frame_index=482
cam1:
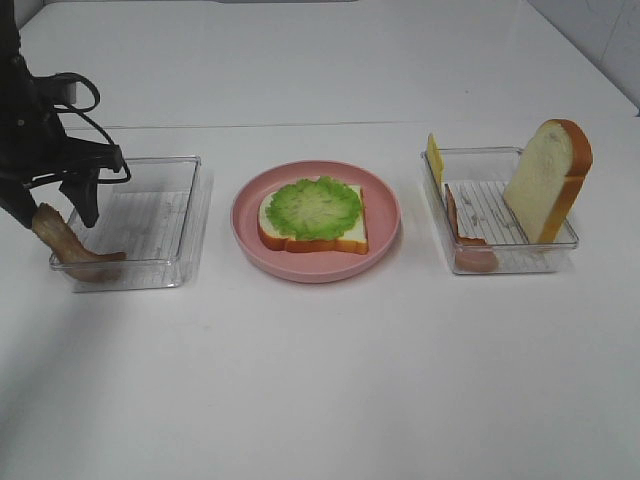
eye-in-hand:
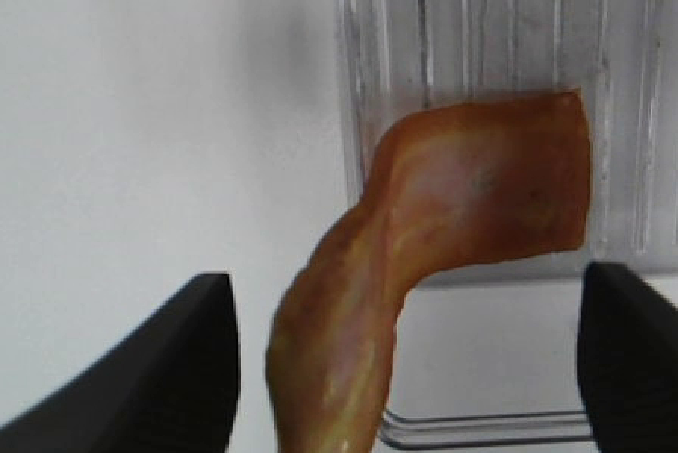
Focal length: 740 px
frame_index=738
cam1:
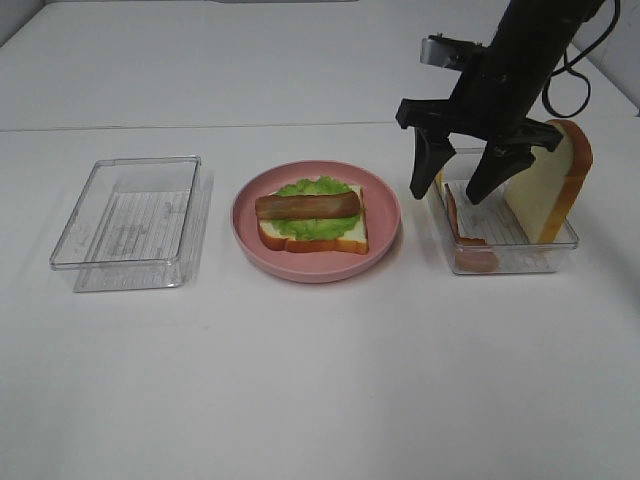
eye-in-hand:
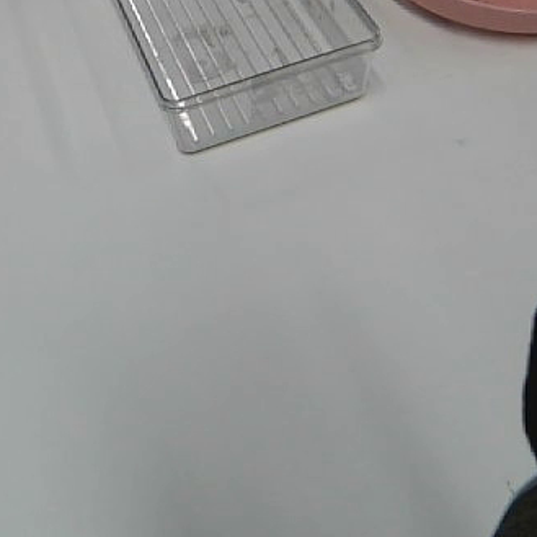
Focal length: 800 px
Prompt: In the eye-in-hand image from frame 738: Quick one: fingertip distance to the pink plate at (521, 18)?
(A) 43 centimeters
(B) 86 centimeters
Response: A

